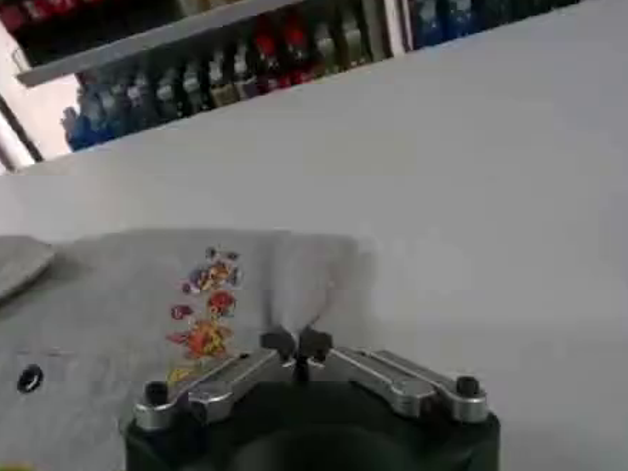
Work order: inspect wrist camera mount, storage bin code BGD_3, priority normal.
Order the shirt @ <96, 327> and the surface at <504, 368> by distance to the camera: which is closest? The surface at <504, 368>.
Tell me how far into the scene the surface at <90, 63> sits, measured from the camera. 114.4cm.
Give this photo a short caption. Robot gripper handling printed grey cloth
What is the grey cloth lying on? A white surface
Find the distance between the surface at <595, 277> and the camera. 21.9cm.
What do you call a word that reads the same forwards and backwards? A palindrome
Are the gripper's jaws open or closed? The gripper's jaws are closed, with the tips together.
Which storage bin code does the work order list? The work order lists storage bin code BGD_3.
